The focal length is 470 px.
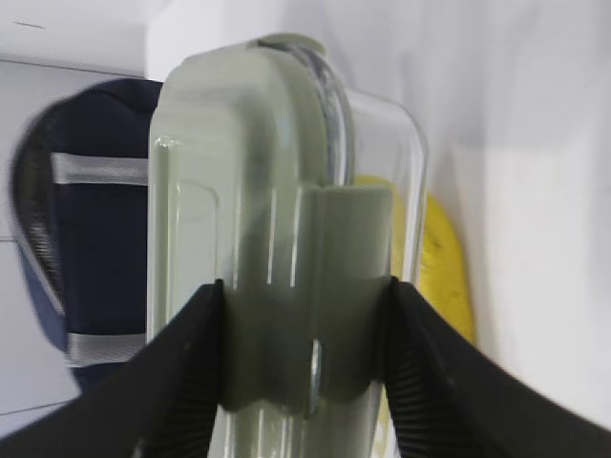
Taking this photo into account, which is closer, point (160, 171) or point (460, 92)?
point (160, 171)

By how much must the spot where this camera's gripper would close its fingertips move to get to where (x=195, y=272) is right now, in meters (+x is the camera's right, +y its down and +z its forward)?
(-0.030, -0.008, 0.010)

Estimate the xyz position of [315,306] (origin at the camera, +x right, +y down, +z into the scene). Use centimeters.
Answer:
(0.2, 2.0, 9.8)

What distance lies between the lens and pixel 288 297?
99mm

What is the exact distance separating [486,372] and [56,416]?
65mm

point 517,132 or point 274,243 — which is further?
point 517,132

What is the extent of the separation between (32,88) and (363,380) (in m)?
1.120

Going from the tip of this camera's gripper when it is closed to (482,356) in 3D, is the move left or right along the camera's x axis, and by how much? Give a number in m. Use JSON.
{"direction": "right", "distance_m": 0.032}

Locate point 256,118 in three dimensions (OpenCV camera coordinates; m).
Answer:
(-0.011, -0.020, 0.102)

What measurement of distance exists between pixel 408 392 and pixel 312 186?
0.149ft

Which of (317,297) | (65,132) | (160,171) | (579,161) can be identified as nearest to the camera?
(317,297)

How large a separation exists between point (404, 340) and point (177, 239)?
7.7cm

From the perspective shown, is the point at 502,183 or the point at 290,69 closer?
the point at 290,69

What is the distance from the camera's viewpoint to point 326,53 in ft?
1.225

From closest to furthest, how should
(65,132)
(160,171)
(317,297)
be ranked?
(317,297) → (160,171) → (65,132)

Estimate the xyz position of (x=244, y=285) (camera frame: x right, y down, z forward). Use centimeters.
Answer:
(-1.4, 1.7, 10.5)

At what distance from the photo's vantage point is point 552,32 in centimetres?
23.7

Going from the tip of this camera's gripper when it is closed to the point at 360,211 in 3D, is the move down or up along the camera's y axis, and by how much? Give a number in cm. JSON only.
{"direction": "up", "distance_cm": 2.5}

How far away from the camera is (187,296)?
137 millimetres

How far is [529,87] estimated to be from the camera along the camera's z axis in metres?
0.248

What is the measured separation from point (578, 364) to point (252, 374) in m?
0.197

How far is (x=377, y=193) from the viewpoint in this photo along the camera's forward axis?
102 millimetres

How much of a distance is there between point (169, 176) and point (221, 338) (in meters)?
0.060

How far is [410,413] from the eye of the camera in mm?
92

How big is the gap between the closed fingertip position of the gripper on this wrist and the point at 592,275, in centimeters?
17.3

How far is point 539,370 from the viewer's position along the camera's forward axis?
0.250 metres

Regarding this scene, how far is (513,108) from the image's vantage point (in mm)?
257
